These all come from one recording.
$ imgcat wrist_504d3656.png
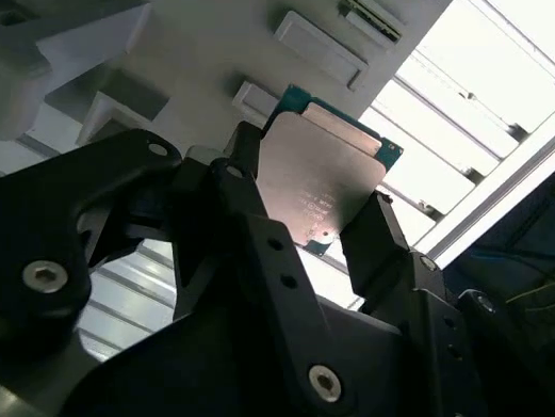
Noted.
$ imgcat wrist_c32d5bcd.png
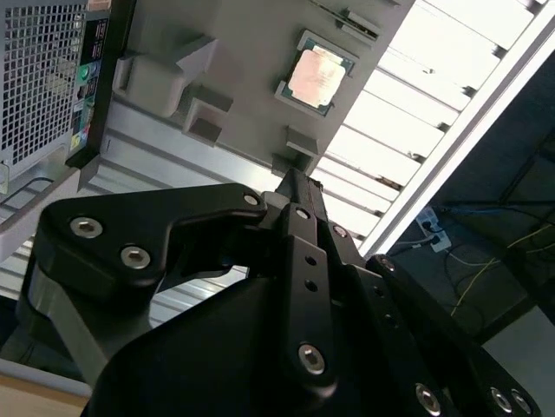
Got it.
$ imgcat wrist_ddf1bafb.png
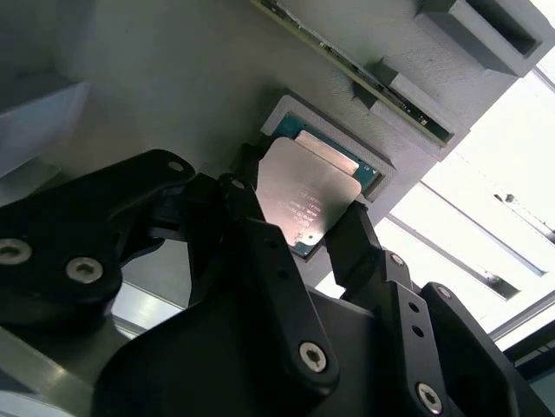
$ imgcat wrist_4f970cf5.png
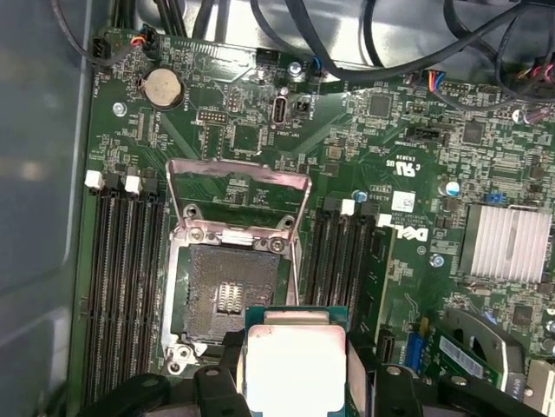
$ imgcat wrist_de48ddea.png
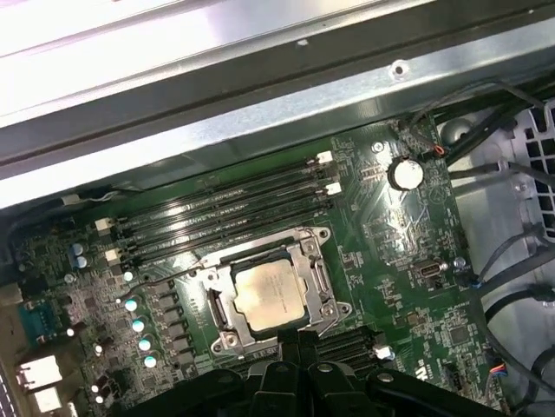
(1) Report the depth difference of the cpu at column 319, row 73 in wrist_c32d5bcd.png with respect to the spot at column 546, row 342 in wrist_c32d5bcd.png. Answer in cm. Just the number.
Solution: -117.9
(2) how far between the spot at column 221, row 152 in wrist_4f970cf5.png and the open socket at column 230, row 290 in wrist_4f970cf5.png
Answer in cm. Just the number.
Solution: 8.1
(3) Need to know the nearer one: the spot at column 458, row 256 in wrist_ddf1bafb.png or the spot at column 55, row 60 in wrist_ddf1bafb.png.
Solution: spot at column 55, row 60 in wrist_ddf1bafb.png
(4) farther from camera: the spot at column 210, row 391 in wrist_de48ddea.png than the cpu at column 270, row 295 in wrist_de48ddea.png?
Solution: No.
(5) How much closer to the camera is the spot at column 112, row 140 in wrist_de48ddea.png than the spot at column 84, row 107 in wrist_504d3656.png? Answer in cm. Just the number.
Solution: 19.2
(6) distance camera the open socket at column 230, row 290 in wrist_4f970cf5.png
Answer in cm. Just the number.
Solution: 20.2
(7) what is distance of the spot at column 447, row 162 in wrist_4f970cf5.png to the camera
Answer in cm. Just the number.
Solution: 20.4
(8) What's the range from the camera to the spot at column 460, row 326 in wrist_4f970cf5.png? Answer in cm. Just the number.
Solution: 17.3
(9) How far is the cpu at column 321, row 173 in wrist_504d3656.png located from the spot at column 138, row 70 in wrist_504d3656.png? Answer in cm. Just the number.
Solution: 17.2
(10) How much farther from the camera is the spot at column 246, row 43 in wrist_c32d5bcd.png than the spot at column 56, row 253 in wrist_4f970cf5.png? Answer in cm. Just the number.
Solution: 13.2
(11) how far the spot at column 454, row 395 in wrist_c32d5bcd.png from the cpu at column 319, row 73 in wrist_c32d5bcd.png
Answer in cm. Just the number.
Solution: 28.1
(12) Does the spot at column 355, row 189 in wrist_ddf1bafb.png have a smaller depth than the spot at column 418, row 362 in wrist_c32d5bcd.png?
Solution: No.
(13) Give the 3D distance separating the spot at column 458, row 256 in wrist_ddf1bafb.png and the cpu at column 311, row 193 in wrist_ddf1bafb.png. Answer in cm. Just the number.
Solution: 10.2
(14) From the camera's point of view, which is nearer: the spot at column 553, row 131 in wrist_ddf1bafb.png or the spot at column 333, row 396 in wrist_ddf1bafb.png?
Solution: spot at column 333, row 396 in wrist_ddf1bafb.png
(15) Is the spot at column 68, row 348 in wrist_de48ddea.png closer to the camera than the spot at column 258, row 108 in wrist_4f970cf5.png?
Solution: No.
